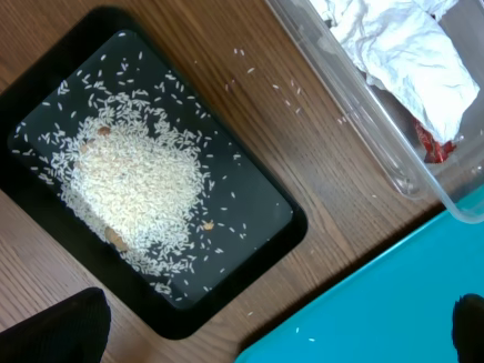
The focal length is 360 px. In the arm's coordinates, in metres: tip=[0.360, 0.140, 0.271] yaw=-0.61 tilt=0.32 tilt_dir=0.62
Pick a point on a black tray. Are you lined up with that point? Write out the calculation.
Black tray: pixel (108, 34)
Spot straight below the gripper: (252, 171)
Error right in the picture ≈ -0.134 m
Error up in the picture ≈ 0.127 m
Picture right, in the arm's axes = (cos(yaw), sin(yaw)) = (cos(-0.61), sin(-0.61)) = (0.820, -0.573)
Picture up, in the arm's axes = (-sin(yaw), cos(yaw)) = (0.573, 0.820)
Move = error right × picture right + error up × picture up = -0.134 × (0.820, -0.573) + 0.127 × (0.573, 0.820) = (-0.037, 0.181) m
Target = tip + move = (0.360, 0.140) + (-0.037, 0.181) = (0.323, 0.321) m
Distance to move = √((-0.037)² + 0.181²) = 0.185 m
Lined up (within 0.02 m)? 0.185 ≥ 0.02, so no
